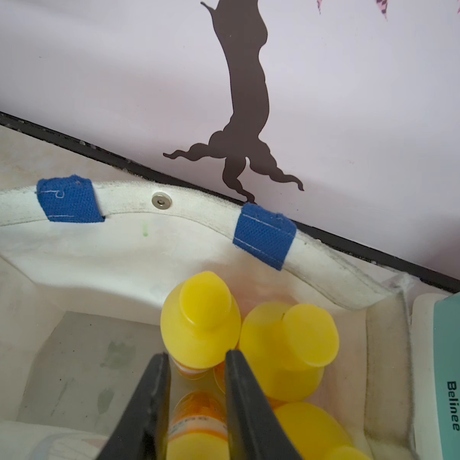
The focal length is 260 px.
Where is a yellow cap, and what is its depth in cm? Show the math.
Position in the image: (308, 324)
Endpoints: (286, 342), (336, 327)
Size in the image = sqrt((336 - 286)^2 + (342 - 327)^2) = 52 px
Real size: about 2.6 cm
Distance = focal length * real size / size in the image = 260 * 2.6 / 52 = 13.0 cm
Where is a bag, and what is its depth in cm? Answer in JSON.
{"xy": [4, 261], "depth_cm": 22.6}
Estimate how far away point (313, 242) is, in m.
0.165
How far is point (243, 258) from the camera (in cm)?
19.9
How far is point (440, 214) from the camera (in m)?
0.385
